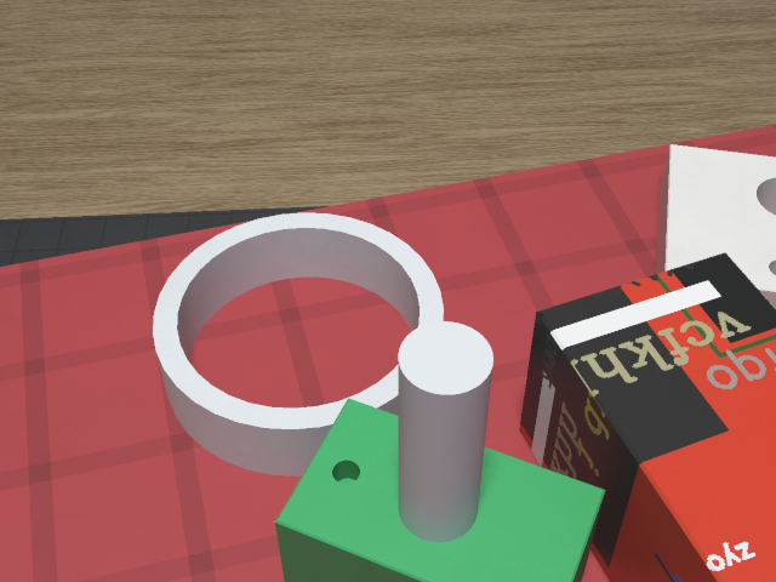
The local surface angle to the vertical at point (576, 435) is 0 deg.
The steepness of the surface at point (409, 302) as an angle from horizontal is 90 deg.
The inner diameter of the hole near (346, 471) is 0.3 inches.
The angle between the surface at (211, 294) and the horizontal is 90 deg.
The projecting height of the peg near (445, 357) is 2.3 inches.
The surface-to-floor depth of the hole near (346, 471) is 0.3 inches.
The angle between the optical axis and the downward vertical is 43 deg.
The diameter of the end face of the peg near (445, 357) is 0.8 inches.
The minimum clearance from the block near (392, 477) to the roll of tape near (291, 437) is 0.3 inches.
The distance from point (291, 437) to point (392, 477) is 1.9 inches.
